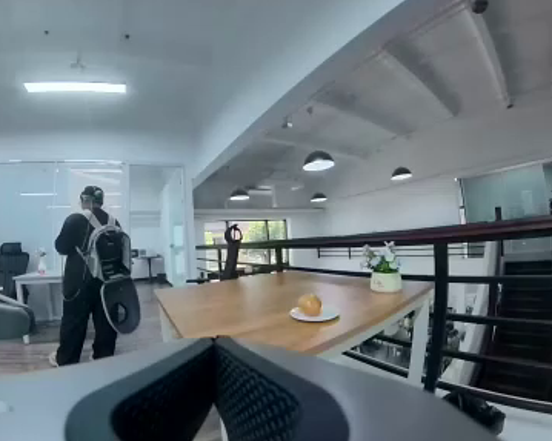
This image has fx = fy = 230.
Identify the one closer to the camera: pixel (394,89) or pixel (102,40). Comparing how far pixel (394,89) and pixel (102,40) are from the camera, the nearer is pixel (102,40).
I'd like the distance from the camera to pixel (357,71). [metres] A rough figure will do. From where the picture was taken, pixel (357,71) is about 3.5 m away.
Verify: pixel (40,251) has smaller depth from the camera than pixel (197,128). Yep.
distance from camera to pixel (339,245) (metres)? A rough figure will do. The range from the camera to pixel (339,245) is 1.5 m.
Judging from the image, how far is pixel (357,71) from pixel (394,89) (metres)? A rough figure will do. Taking depth into account, pixel (357,71) and pixel (394,89) are 1.0 m apart.
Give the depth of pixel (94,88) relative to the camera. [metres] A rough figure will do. Relative to the camera, pixel (94,88) sits at a depth of 1.9 m.
